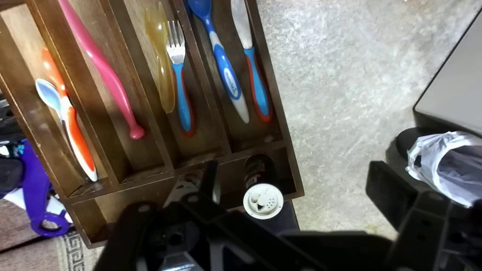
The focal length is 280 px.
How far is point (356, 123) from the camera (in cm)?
101.5
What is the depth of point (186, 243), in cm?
11.7
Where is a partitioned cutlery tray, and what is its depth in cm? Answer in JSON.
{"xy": [141, 165], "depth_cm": 37.1}
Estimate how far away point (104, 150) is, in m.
0.33
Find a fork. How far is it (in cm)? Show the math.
Pixel: (174, 43)
Endpoints: (172, 21), (187, 136)
Span in the image = sqrt((187 - 172)^2 + (136 - 21)^2) = 116 px
Actual span: about 13.1 cm
Depth = focal length * actual span / span in the image = 280 * 13.1 / 116 = 31.6 cm
